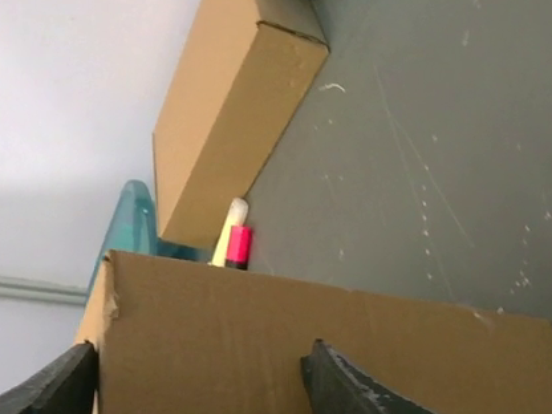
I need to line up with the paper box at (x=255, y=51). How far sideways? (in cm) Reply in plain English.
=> I'd say 3.1 centimeters to the right.
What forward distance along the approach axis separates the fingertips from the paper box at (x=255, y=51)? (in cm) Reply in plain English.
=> Close to 31.4 centimeters.
